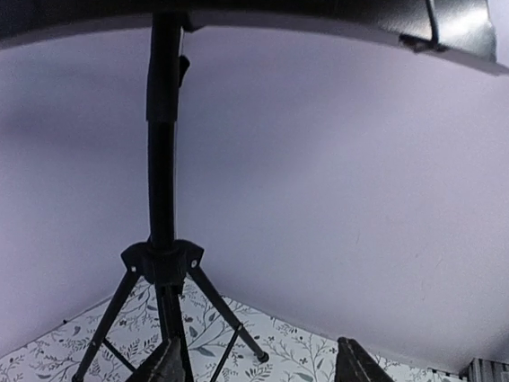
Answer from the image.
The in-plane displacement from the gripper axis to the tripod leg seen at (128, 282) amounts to 11.5cm to the left and 8.4cm down.
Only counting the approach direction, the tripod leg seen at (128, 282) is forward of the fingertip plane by 12.8cm.
